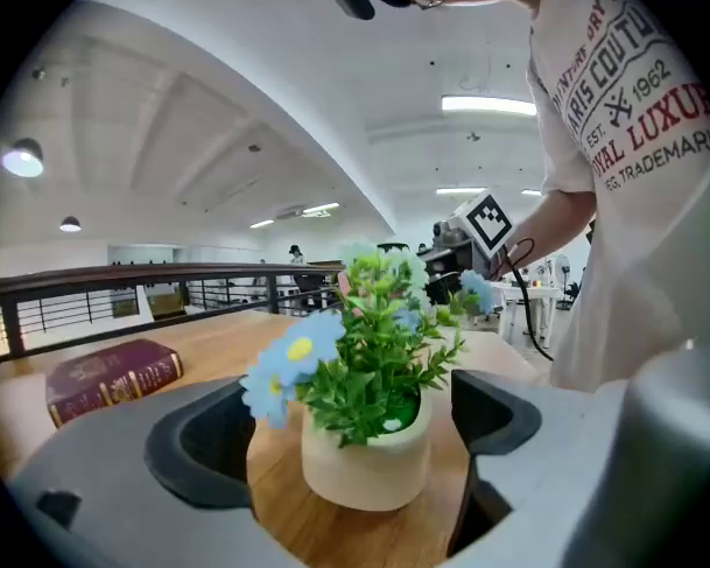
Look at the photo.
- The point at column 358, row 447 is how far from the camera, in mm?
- 85 millimetres
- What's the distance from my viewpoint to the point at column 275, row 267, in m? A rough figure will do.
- 1.06 metres
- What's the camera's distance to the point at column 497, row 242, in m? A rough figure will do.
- 0.17 metres
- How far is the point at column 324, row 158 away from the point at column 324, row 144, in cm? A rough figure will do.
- 15 centimetres
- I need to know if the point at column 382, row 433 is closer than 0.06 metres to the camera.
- No
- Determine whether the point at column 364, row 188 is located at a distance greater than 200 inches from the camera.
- No
